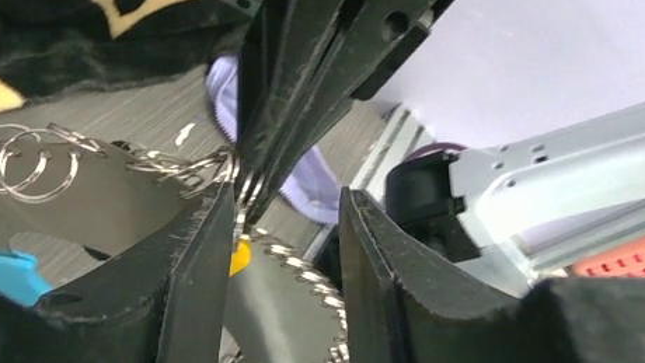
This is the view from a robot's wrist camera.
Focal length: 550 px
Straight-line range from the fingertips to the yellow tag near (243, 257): 4.3 cm.
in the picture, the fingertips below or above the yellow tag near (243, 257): Above.
